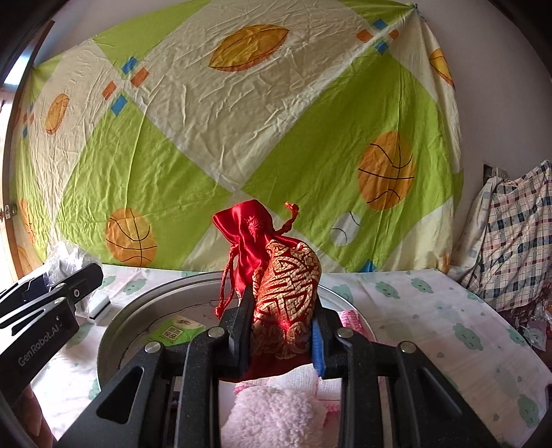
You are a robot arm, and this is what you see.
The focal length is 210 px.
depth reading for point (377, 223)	0.399 metres
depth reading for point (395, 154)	0.353 metres
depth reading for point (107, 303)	0.256 metres
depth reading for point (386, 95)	0.319 metres
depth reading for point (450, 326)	0.227 metres
